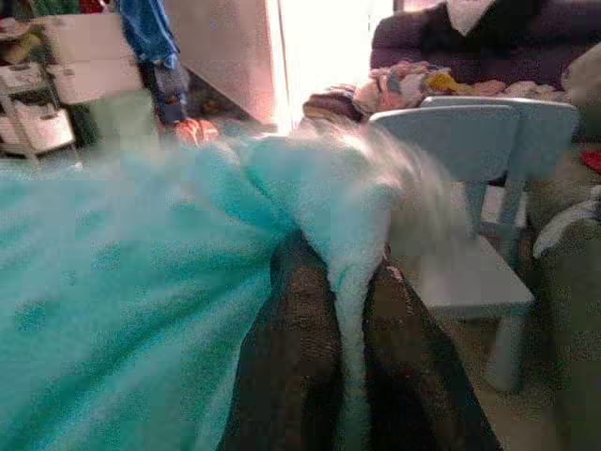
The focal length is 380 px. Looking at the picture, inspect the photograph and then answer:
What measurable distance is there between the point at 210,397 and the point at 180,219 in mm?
48

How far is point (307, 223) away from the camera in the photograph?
0.088 m

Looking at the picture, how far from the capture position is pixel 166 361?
84 millimetres

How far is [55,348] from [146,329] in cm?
1.9

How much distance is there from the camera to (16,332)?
0.286 feet

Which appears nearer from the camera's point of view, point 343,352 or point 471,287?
point 343,352

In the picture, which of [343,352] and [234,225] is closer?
[343,352]

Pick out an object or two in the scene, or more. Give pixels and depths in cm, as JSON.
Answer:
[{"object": "chair", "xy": [479, 141], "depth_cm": 95.6}]

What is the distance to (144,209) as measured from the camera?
0.111 m

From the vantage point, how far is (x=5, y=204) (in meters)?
0.131

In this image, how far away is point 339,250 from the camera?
0.244 feet

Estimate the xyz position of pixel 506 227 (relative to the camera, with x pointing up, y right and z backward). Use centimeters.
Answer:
(-1.5, 59.6, -112.3)

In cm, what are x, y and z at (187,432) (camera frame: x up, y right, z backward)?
(-4.4, -2.4, -7.9)

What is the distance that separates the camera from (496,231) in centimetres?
114.1

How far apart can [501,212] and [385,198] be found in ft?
3.872

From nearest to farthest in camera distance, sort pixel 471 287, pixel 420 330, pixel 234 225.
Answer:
pixel 420 330
pixel 234 225
pixel 471 287

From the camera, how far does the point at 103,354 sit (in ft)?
0.276

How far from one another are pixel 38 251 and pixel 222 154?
0.059 metres
